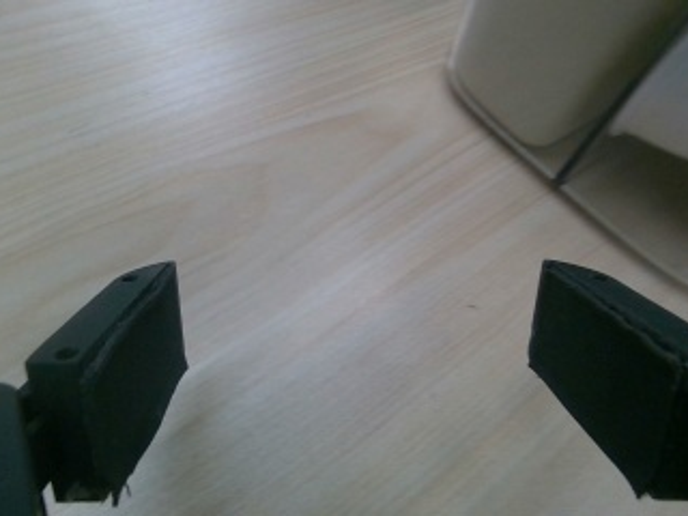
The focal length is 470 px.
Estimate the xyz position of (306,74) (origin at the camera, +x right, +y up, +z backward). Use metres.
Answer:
(-0.015, 0.075, -0.188)

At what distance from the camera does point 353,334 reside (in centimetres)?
13.3

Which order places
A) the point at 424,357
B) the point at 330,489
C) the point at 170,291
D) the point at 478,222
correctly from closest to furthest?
the point at 170,291 → the point at 330,489 → the point at 424,357 → the point at 478,222

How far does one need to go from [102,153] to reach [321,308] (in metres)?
0.092

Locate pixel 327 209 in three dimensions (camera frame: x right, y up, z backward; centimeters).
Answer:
(-0.6, 1.6, -15.4)

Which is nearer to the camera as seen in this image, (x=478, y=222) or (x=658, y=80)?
(x=658, y=80)

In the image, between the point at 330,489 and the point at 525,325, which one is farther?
the point at 525,325

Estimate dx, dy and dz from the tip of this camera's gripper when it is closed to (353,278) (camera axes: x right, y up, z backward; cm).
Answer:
(0.0, 0.0, -3.0)

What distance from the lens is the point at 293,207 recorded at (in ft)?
0.501

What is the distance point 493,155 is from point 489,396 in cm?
9.2

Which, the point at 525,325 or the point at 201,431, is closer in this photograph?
the point at 201,431

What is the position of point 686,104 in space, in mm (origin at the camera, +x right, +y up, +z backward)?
(93, 42, -133)

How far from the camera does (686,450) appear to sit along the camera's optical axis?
0.065 m

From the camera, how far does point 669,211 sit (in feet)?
0.570

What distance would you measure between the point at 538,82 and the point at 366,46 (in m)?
0.078

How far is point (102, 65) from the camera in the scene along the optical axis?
6.85 inches

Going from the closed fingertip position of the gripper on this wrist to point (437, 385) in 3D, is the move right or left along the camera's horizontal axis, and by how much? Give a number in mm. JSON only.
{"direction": "right", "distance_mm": 23}

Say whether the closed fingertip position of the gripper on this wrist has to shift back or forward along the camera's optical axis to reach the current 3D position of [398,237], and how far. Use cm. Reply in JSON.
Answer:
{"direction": "forward", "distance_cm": 4.0}

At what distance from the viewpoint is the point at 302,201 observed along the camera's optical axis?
15.5cm

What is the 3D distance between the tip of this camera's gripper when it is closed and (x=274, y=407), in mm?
39

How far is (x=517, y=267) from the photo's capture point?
0.154 metres

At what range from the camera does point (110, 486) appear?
66 millimetres

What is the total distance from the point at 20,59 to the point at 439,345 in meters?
0.186

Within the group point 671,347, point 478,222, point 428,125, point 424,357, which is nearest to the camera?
point 671,347

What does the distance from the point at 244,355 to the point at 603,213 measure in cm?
13.0

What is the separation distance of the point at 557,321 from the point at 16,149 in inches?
6.62

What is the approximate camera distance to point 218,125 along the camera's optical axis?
16.7 cm
